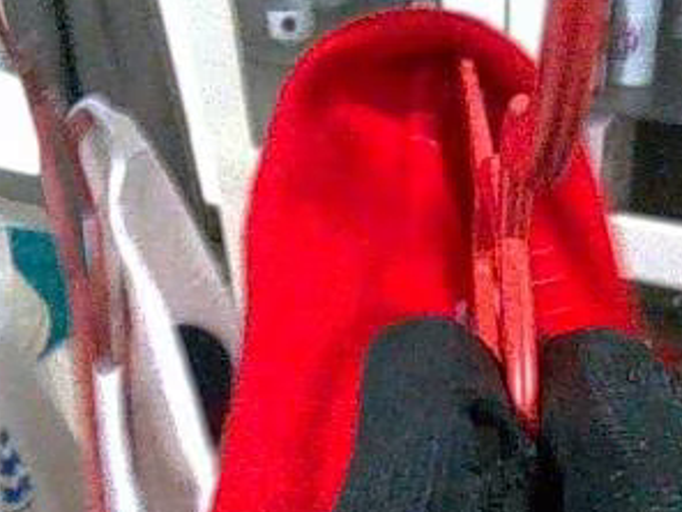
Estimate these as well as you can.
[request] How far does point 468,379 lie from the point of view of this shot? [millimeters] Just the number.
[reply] 78
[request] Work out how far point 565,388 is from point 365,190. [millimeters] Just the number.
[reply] 88
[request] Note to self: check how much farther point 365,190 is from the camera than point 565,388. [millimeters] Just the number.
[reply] 84
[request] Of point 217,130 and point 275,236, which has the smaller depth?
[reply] point 275,236
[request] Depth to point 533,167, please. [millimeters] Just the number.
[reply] 72
